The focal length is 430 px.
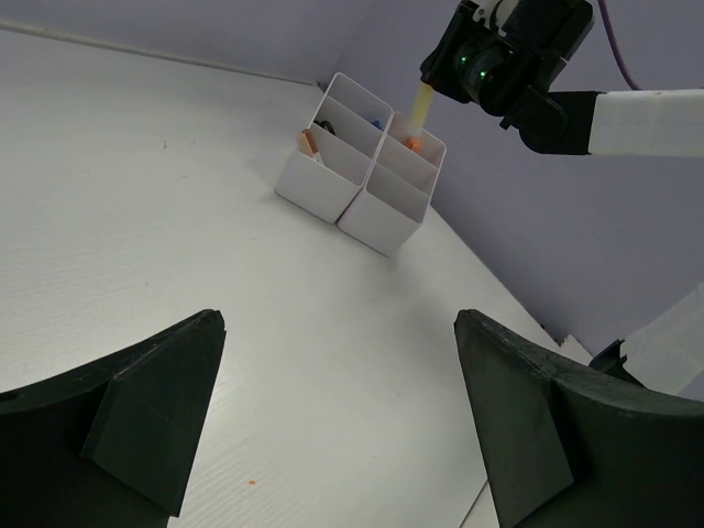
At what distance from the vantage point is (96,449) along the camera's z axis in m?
0.078

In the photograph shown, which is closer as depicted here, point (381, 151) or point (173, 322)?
point (173, 322)

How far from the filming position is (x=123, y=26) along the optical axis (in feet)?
1.942

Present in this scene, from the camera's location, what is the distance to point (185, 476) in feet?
0.386

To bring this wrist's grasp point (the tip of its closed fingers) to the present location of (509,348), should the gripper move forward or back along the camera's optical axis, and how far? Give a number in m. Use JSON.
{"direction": "back", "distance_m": 0.046}

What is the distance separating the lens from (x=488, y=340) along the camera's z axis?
0.377 ft

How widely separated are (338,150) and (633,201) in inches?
18.81

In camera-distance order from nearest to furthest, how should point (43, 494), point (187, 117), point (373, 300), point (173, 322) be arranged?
1. point (43, 494)
2. point (173, 322)
3. point (373, 300)
4. point (187, 117)

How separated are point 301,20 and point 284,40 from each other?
4.7 cm

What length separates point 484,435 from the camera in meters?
0.119

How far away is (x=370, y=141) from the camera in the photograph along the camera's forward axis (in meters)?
0.593

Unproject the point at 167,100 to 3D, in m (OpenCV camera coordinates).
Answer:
(-0.245, -0.222, 0.558)

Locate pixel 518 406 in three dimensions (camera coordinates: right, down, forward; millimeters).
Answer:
(36, 30, 94)

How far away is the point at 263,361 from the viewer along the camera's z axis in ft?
1.236

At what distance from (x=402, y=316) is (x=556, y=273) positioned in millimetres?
384

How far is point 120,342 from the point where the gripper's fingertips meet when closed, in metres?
0.241

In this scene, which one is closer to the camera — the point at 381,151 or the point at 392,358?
the point at 392,358

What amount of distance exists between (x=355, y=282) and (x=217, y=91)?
37.3 cm

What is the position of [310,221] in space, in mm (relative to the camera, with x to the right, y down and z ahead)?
(-57, -63, 557)

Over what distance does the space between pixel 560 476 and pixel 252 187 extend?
0.508 meters

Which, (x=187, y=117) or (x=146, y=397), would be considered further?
(x=187, y=117)

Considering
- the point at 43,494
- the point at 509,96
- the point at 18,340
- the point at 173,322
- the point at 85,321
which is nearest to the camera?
the point at 43,494

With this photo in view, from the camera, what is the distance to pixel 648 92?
14.56 inches

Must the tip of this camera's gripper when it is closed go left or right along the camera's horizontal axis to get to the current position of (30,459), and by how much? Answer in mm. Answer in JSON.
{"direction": "left", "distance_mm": 42}

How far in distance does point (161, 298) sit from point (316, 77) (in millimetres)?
722

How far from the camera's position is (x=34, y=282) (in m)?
0.310

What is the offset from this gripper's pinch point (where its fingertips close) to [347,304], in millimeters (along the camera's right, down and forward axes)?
(-3, 22, 340)
